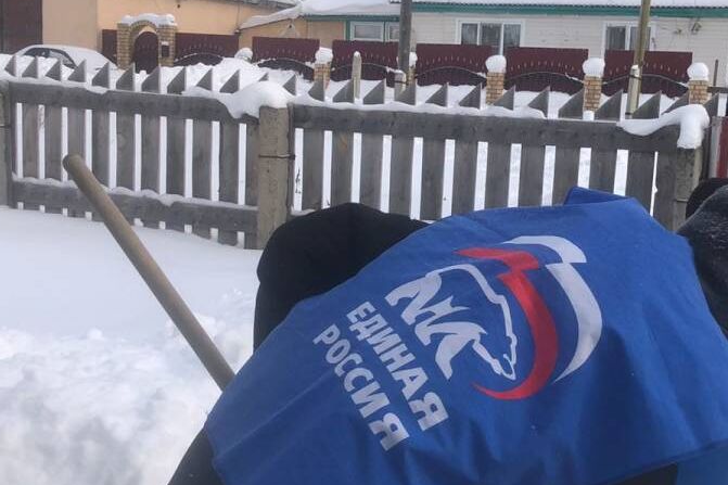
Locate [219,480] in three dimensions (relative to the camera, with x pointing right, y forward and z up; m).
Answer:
(-0.17, 1.25, -0.29)

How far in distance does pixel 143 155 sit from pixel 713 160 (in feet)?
12.2

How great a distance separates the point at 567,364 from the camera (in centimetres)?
104

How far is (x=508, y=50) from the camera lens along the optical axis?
22.3 meters

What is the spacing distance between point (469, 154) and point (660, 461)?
5165 millimetres

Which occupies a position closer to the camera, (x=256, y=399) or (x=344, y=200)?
(x=256, y=399)

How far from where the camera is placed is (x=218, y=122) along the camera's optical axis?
6.74m

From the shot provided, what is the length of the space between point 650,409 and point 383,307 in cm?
32

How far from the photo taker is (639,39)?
20.5 m

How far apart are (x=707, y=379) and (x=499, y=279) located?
24 centimetres

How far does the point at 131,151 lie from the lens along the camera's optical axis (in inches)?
280

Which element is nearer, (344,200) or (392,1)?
(344,200)

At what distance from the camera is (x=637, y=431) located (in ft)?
3.31

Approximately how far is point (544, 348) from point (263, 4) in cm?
3248

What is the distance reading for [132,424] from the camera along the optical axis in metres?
3.21

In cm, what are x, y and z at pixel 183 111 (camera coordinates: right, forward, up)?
(-119, 683, 87)

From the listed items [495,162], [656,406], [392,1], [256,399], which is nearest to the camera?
[656,406]

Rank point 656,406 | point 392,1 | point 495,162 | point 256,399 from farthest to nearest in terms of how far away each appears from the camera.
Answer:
point 392,1 → point 495,162 → point 256,399 → point 656,406

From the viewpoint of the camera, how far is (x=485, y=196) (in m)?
6.06

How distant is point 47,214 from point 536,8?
64.0ft

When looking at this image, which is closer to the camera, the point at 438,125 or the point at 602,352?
the point at 602,352

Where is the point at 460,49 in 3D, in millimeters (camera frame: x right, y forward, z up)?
(2098, 21989, 4189)

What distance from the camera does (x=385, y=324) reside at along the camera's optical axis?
114cm
